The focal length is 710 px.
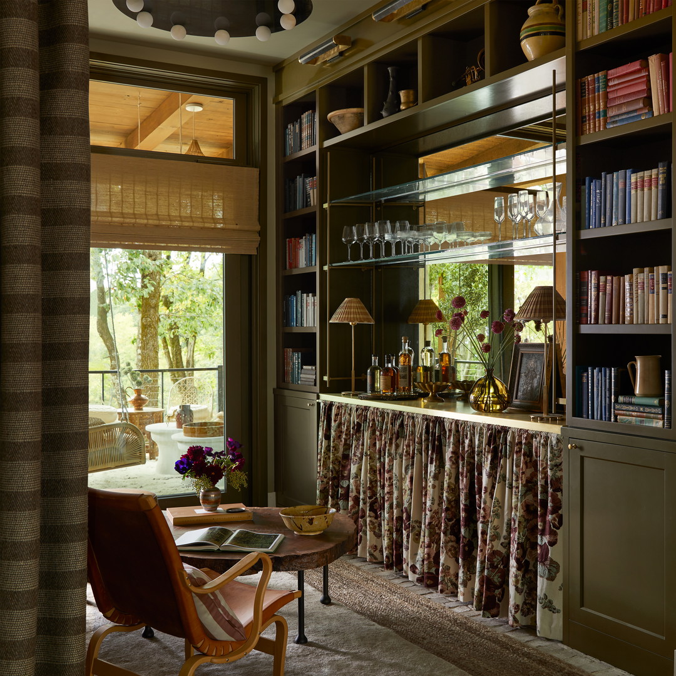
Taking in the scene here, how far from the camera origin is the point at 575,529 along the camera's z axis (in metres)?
2.85

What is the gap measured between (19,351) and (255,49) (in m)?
4.52

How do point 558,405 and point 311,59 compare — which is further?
point 311,59

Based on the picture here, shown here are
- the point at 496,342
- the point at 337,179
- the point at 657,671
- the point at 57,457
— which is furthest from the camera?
the point at 337,179

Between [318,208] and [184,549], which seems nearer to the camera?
[184,549]

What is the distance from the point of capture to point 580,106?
2.87 metres

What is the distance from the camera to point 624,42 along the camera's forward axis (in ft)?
9.02

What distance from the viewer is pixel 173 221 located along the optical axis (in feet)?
16.0

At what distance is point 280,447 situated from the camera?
509 cm

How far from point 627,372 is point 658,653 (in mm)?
1035

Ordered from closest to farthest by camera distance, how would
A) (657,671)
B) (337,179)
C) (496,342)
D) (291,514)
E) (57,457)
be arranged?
1. (57,457)
2. (657,671)
3. (291,514)
4. (496,342)
5. (337,179)

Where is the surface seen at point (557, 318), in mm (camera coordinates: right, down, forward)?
(989, -89, 3215)

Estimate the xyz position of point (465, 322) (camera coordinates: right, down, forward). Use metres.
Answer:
(0.73, -0.09, 4.06)

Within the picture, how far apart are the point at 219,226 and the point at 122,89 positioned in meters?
1.11

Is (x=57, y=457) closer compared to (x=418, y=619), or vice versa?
(x=57, y=457)

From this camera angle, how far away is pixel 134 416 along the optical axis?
4.84 m

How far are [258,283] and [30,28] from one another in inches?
174

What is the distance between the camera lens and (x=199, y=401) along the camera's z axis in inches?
199

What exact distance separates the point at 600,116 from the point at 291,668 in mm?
2463

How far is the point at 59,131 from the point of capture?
0.77 m

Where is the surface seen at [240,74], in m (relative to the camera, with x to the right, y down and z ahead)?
(-0.69, -1.87, 5.05)

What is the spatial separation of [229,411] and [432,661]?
2733 mm

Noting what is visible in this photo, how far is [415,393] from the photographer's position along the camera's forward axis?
426 centimetres
